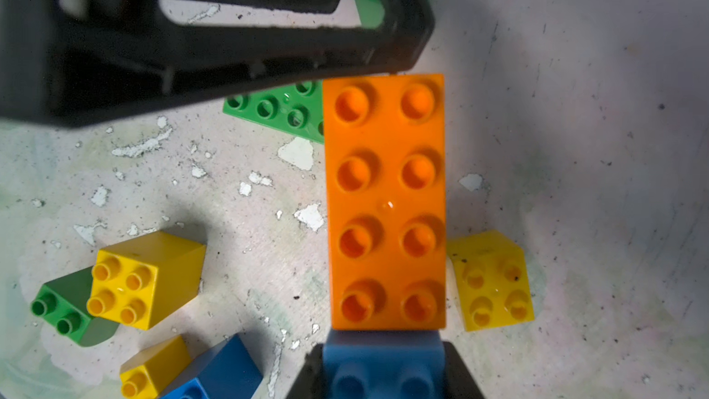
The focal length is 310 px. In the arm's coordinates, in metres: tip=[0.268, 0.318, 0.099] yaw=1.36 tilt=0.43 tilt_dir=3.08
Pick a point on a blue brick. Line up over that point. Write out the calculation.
Blue brick: at (384, 390)
Going straight down, the gripper lands at: (377, 356)
Gap right in the image ≈ 0.003 m
Gap up in the image ≈ 0.002 m
Image right, in the arm's axes = (cos(yaw), sin(yaw)) = (cos(1.36), sin(1.36)) = (0.209, 0.978)
Image up, in the arm's axes = (-sin(yaw), cos(yaw)) = (-0.978, 0.209)
Move = gap right × image right + gap up × image up = 0.003 × (0.209, 0.978) + 0.002 × (-0.978, 0.209) = (-0.001, 0.003) m
Goal = tip + move = (0.268, 0.318) + (-0.001, 0.003) = (0.267, 0.321) m
Distance to move = √((-0.001)² + 0.003²) = 0.003 m
Already lined up (within 0.02 m)? 0.003 < 0.02, so yes
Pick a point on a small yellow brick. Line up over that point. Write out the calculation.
Small yellow brick: at (492, 280)
Going straight down, the gripper lands at: (377, 356)
Gap right in the image ≈ 0.049 m
Gap up in the image ≈ 0.006 m
Image right, in the arm's axes = (cos(yaw), sin(yaw)) = (cos(1.36), sin(1.36)) = (0.209, 0.978)
Image up, in the arm's axes = (-sin(yaw), cos(yaw)) = (-0.978, 0.209)
Move = gap right × image right + gap up × image up = 0.049 × (0.209, 0.978) + 0.006 × (-0.978, 0.209) = (0.004, 0.049) m
Goal = tip + move = (0.268, 0.318) + (0.004, 0.049) = (0.272, 0.367) m
Distance to move = √(0.004² + 0.049²) = 0.049 m
Already lined up (within 0.02 m)? 0.049 ≥ 0.02, so no
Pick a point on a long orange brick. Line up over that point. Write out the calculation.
Long orange brick: at (386, 205)
Going straight down, the gripper lands at: (377, 356)
Gap right in the image ≈ 0.003 m
Gap up in the image ≈ 0.045 m
Image right, in the arm's axes = (cos(yaw), sin(yaw)) = (cos(1.36), sin(1.36)) = (0.209, 0.978)
Image up, in the arm's axes = (-sin(yaw), cos(yaw)) = (-0.978, 0.209)
Move = gap right × image right + gap up × image up = 0.003 × (0.209, 0.978) + 0.045 × (-0.978, 0.209) = (-0.043, 0.012) m
Goal = tip + move = (0.268, 0.318) + (-0.043, 0.012) = (0.225, 0.330) m
Distance to move = √((-0.043)² + 0.012²) = 0.045 m
Already lined up (within 0.02 m)? 0.045 ≥ 0.02, so no
